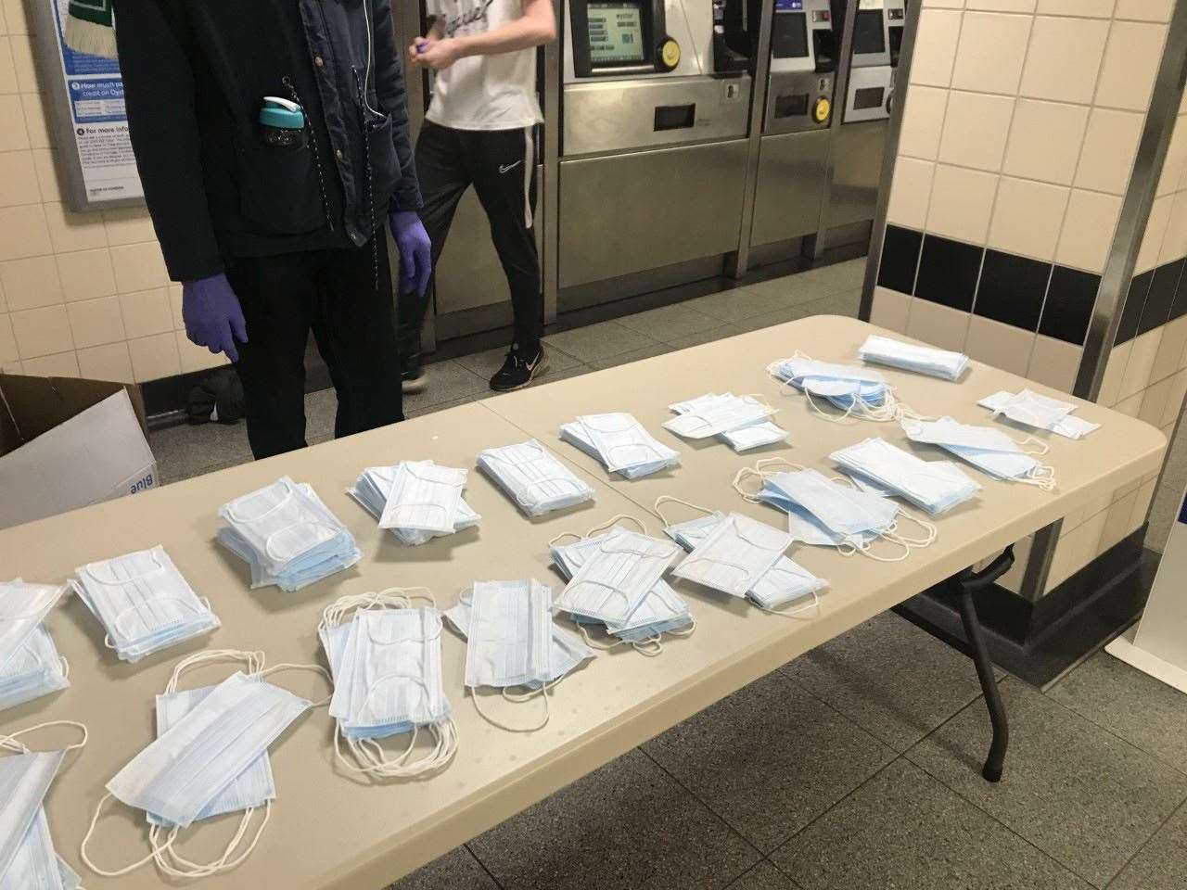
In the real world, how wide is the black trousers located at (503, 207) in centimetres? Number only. 38
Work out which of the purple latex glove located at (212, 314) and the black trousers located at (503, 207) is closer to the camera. purple latex glove
